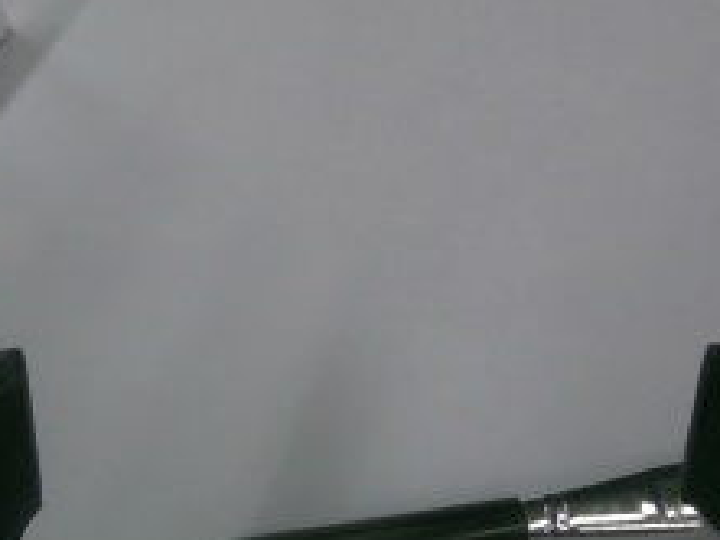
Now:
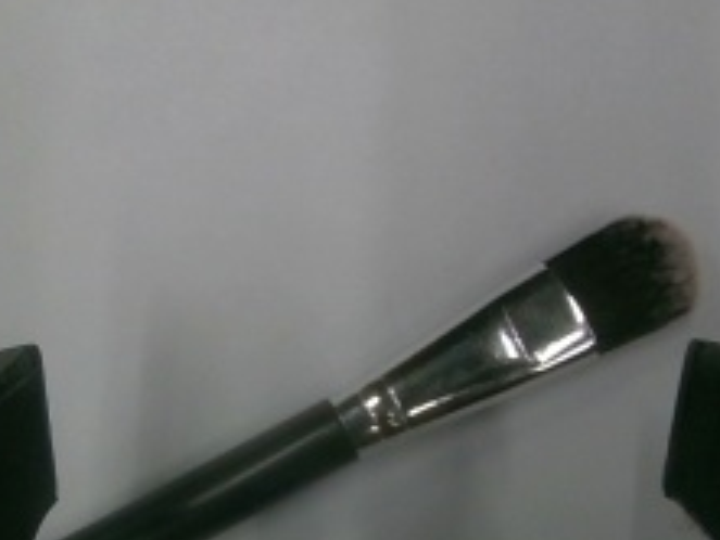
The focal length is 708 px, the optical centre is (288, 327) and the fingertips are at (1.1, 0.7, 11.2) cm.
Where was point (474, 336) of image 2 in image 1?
[630, 487]
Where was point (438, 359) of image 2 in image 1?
[602, 494]
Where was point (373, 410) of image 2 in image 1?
[549, 514]
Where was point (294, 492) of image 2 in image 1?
out of view
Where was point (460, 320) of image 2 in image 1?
[623, 474]
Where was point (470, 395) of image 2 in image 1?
[621, 528]
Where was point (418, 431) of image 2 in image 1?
out of view
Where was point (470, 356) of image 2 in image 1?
[625, 499]
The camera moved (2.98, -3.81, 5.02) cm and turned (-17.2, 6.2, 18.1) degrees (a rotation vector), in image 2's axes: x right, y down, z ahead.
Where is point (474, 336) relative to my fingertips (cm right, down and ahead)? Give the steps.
In image 1: (630, 487)
Lens distortion: small
Corrected for the turn = (630, 487) rotated by (17.2, -6.2, -18.1) degrees = (539, 176)
Parallax in y = 176 - 336 = -160 px
Pixels from centre = 176 - 327 = -151 px
Depth = (focal length * move down - pixels from centre * move ahead) / parallax = (708 * (-3.81) - (-151) * 5.02) / (-160) = (-2697.48 - (-758.02)) / (-160) = -1939.46 / (-160) = 12.1 cm
Right of the camera = (x - centre x) * depth / focal length = (474 - 288) * 12.1 / 708 = 3.2 cm
Down from the camera = (y - centre y) * depth / focal length = (336 - 327) * 12.1 / 708 = 0.2 cm
From the fingertips = (right, down, depth) - fingertips = (3.2, 0.2, 12.1) - (1.1, 0.7, 11.2) = (2.1, -0.5, 0.9) cm
Between the fingers? maybe
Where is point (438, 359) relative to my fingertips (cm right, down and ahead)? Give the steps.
In image 1: (602, 494)
Lens distortion: small
Corrected for the turn = (602, 494) rotated by (17.2, -6.2, -18.1) degrees = (515, 190)
Parallax in y = 190 - 359 = -169 px
Pixels from centre = 190 - 327 = -137 px
Depth = (focal length * move down - pixels from centre * move ahead) / parallax = (708 * (-3.81) - (-137) * 5.02) / (-169) = (-2697.48 - (-687.74)) / (-169) = -2009.74 / (-169) = 11.9 cm
Right of the camera = (x - centre x) * depth / focal length = (438 - 288) * 11.9 / 708 = 2.5 cm
Down from the camera = (y - centre y) * depth / focal length = (359 - 327) * 11.9 / 708 = 0.5 cm
From the fingertips = (right, down, depth) - fingertips = (2.5, 0.5, 11.9) - (1.1, 0.7, 11.2) = (1.4, -0.2, 0.7) cm
Between the fingers? maybe
